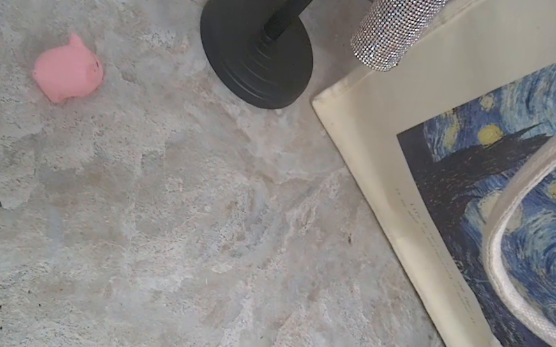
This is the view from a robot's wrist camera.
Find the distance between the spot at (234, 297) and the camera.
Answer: I'd say 30.7 cm.
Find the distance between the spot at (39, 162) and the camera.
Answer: I'd say 25.8 cm.
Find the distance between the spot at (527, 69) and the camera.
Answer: I'd say 29.5 cm.
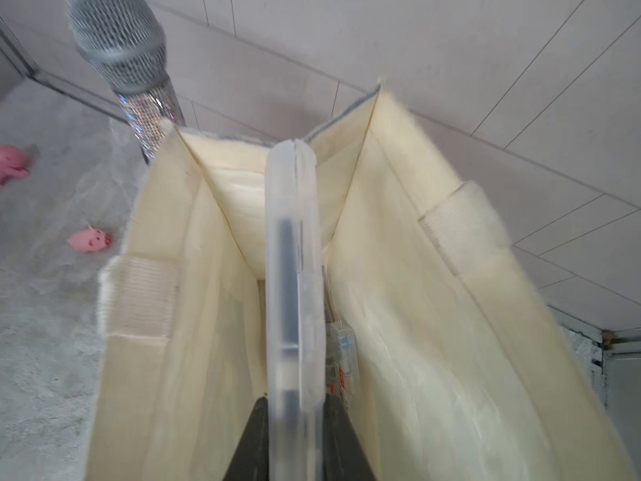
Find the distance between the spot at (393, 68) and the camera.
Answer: I'd say 28.9 cm.
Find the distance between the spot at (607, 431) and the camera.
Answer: I'd say 12.3 cm.
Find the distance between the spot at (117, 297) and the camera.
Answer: I'd say 12.2 cm.
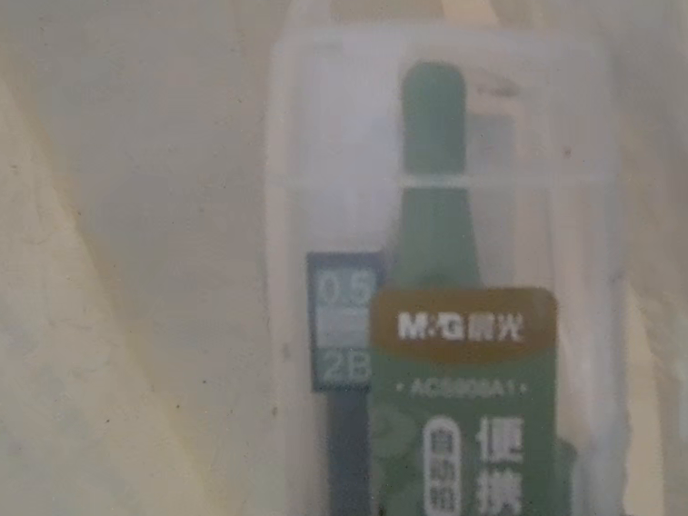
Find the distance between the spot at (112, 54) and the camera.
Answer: I'd say 16.1 cm.
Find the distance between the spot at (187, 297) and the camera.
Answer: I'd say 17.9 cm.
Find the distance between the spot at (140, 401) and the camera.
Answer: I'd say 18.1 cm.
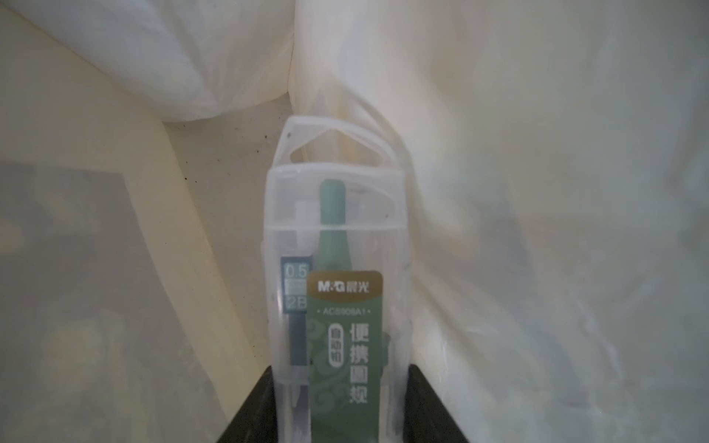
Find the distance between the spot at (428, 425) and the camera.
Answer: I'd say 6.2 cm.
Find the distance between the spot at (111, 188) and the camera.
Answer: I'd say 14.8 cm.
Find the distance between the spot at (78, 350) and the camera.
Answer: I'd say 11.2 cm.
